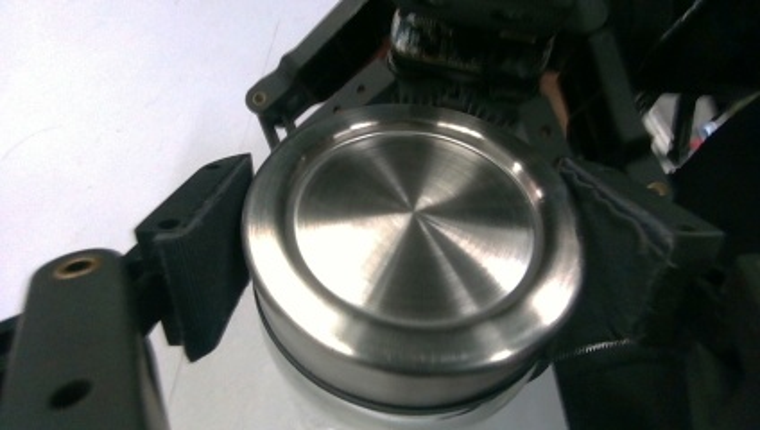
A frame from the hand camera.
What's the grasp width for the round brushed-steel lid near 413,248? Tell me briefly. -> The round brushed-steel lid near 413,248 is approximately 6.9 cm in width.
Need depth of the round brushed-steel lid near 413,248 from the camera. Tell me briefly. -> Looking through the camera, the round brushed-steel lid near 413,248 is about 8.1 cm away.
